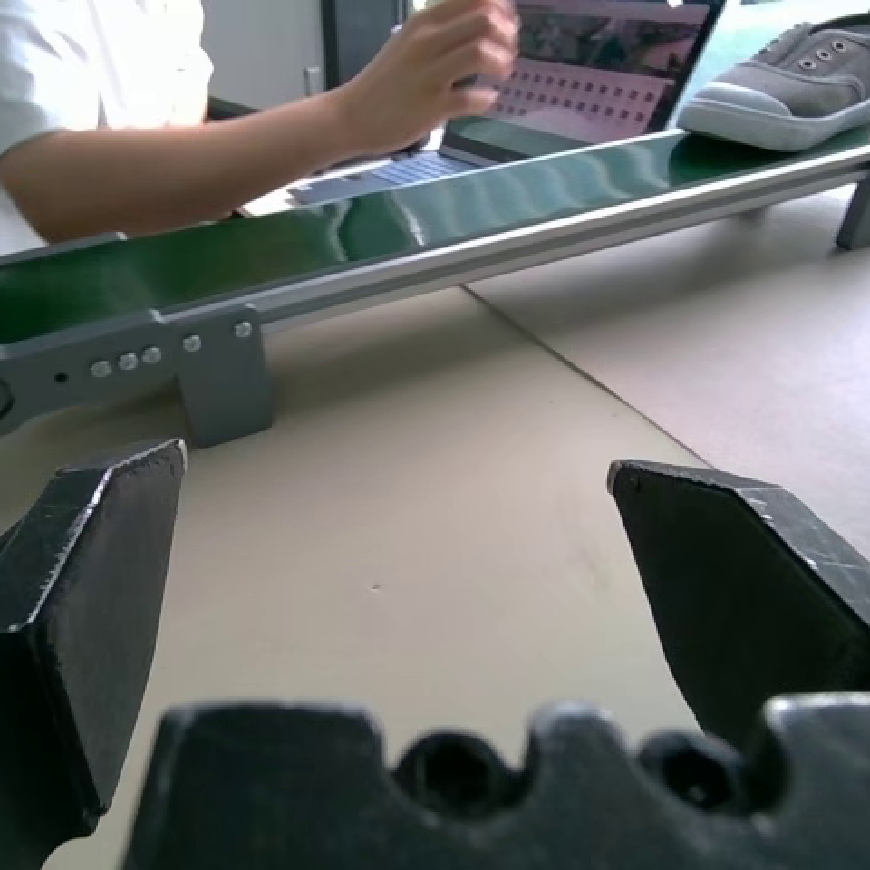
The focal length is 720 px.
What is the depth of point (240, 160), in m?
0.52
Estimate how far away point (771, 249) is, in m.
0.48
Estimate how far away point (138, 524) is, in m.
0.08
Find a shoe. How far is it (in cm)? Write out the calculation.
Location: (816, 82)
Edge pixels: (776, 39), (820, 142)
Span in the image = sqrt((820 - 776)^2 + (142 - 39)^2) = 112 px
Real span: about 6.7 cm
Depth = focal length * real span / span in the image = 720 * 6.7 / 112 = 43.1 cm
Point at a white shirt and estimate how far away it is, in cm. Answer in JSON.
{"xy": [22, 67], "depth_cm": 54.8}
